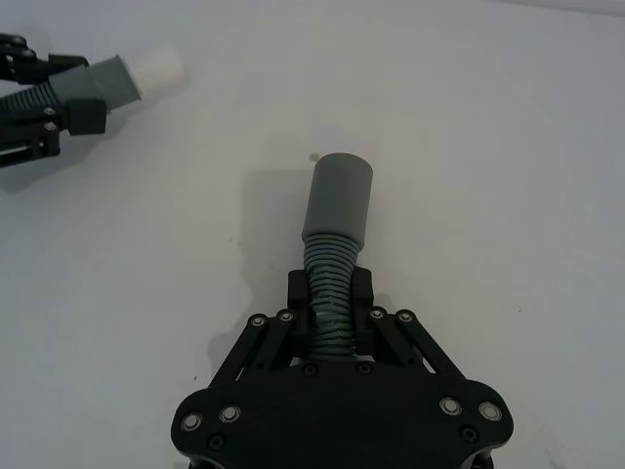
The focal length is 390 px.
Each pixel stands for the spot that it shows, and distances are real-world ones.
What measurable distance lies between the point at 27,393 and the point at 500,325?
8.16 inches

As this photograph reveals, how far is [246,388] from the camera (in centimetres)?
11.2

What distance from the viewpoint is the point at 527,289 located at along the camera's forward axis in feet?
0.56

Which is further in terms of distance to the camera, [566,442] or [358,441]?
[566,442]

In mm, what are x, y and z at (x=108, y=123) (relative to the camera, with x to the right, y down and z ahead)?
(-120, -65, 222)

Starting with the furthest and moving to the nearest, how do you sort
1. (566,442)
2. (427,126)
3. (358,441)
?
1. (427,126)
2. (566,442)
3. (358,441)

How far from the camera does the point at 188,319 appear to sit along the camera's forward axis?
17.5 centimetres

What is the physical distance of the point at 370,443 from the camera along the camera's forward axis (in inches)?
3.82

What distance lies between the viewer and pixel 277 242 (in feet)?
0.62

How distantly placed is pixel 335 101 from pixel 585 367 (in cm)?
18.0

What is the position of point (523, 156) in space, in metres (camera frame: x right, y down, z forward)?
(0.110, -0.041, 0.199)

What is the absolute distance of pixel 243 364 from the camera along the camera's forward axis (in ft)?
0.45

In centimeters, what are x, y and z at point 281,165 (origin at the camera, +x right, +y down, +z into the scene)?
(-1.8, -3.7, 20.8)

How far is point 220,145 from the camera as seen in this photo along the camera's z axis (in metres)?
0.21

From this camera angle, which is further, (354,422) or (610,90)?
(610,90)

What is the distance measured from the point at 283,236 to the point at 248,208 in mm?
25

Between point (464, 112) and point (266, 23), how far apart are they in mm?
145

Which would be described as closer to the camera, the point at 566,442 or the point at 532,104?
the point at 566,442

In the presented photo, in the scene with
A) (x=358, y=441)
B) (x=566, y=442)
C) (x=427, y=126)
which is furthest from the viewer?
(x=427, y=126)

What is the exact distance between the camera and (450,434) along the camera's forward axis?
3.88 inches

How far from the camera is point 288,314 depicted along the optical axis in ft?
0.50

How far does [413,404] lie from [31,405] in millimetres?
161

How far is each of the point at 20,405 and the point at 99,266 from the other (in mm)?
66
